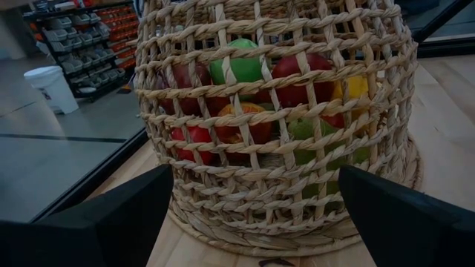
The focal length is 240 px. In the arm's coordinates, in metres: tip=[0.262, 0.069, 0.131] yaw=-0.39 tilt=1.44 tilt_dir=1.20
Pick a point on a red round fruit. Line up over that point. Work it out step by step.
Red round fruit: pixel (200, 136)
Spot straight below the gripper: below the image
Gap right in the image: about -0.047 m
Gap up in the image: about 0.093 m
Image right, in the arm's axes = (cos(yaw), sin(yaw)) = (cos(-0.39), sin(-0.39)) = (0.925, -0.380)
Image up, in the arm's axes = (-sin(yaw), cos(yaw)) = (0.380, 0.925)
Move = gap right * image right + gap up * image up = -0.047 * (0.925, -0.380) + 0.093 * (0.380, 0.925) = (-0.008, 0.104) m
New position = tip + move = (0.262, 0.069) + (-0.008, 0.104) = (0.254, 0.173) m
Length of the move = sqrt((-0.008)^2 + 0.104^2) = 0.104 m
Lined up already (within 0.02 m)? 0.104 >= 0.02, so no
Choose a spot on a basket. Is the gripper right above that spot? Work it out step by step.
Basket: pixel (256, 156)
Spot straight below the gripper: below the image
Gap right in the image: about -0.002 m
Gap up in the image: about 0.070 m
Image right, in the arm's axes = (cos(yaw), sin(yaw)) = (cos(-0.39), sin(-0.39)) = (0.925, -0.380)
Image up, in the arm's axes = (-sin(yaw), cos(yaw)) = (0.380, 0.925)
Move = gap right * image right + gap up * image up = -0.002 * (0.925, -0.380) + 0.070 * (0.380, 0.925) = (0.025, 0.066) m
New position = tip + move = (0.262, 0.069) + (0.025, 0.066) = (0.287, 0.135) m
Length of the move = sqrt(0.025^2 + 0.066^2) = 0.071 m
Lined up (within 0.02 m)? 0.071 >= 0.02, so no
